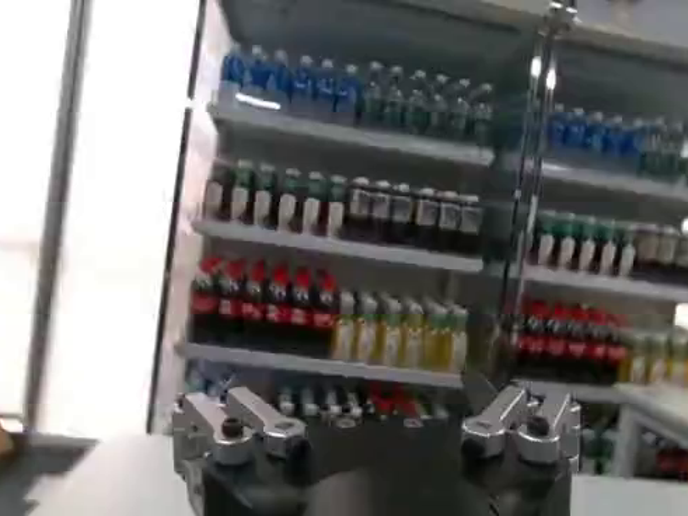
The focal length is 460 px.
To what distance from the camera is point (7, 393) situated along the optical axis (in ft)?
6.21

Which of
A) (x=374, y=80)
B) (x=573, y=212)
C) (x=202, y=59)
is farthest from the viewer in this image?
(x=573, y=212)

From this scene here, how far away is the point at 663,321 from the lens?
72.93 inches

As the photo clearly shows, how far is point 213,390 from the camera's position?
1.42 metres

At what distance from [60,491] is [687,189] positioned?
6.196ft

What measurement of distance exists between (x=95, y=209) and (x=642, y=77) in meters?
2.21

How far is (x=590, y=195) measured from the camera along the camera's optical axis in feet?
5.50

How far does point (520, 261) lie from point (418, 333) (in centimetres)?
36.7

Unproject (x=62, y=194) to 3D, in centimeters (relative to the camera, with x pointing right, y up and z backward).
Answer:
(-116.4, 26.4, -189.8)

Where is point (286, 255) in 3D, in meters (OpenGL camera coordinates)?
(-0.207, 0.008, -1.664)

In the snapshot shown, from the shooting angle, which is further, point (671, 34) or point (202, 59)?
point (671, 34)

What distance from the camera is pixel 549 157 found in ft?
5.08

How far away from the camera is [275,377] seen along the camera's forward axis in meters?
1.53

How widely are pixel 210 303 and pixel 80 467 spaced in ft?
2.81

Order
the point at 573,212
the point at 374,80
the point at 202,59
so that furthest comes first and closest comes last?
the point at 573,212 → the point at 374,80 → the point at 202,59

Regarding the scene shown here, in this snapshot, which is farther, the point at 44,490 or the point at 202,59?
the point at 44,490

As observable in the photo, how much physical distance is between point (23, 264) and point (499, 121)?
1.92 m

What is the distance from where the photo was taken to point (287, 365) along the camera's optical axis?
135.1 cm

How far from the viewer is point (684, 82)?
1.74 metres

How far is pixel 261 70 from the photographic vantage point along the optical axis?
1.44 meters

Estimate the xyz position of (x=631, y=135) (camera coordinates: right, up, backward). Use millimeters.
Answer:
(983, 420, -1576)

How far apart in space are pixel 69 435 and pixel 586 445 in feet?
6.54

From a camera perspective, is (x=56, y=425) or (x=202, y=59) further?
(x=56, y=425)
